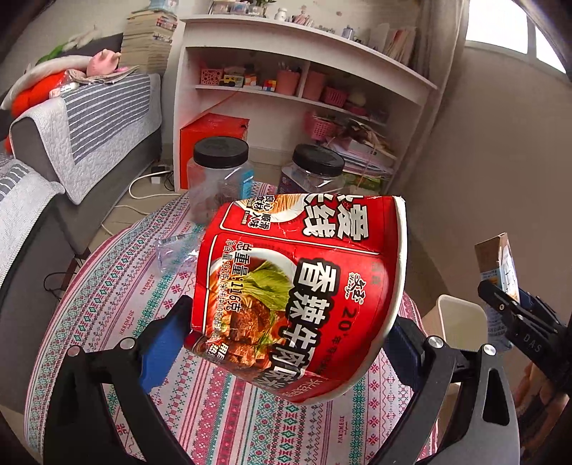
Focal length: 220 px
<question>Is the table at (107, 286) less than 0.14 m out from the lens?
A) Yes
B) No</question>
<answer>B) No</answer>
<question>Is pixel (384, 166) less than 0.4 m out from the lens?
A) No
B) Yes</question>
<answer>A) No</answer>
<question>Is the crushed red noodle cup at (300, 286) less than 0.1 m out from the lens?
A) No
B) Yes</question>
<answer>B) Yes</answer>
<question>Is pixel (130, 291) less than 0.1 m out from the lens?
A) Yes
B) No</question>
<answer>B) No</answer>
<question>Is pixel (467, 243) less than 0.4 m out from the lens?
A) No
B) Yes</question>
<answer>A) No</answer>
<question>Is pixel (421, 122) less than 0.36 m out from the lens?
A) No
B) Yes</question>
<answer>A) No</answer>
